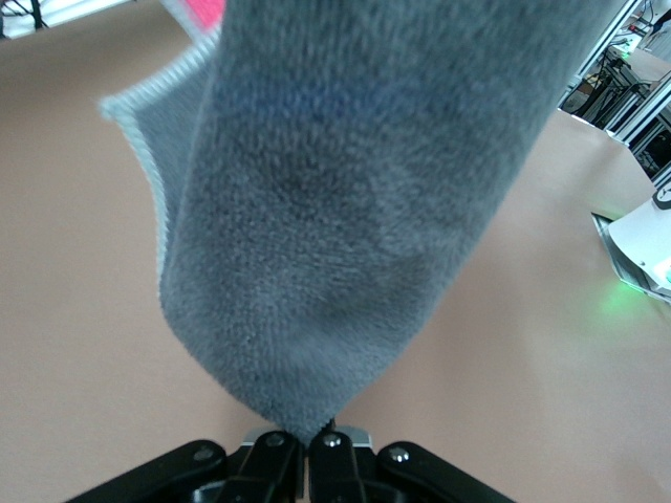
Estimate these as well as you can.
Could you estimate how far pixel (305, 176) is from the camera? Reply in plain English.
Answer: Estimated at 3.6 inches.
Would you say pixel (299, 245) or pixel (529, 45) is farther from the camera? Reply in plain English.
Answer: It would be pixel (299, 245).
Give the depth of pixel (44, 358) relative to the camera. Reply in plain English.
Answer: Its depth is about 11.4 inches.
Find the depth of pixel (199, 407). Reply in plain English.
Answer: Maybe 11.9 inches.
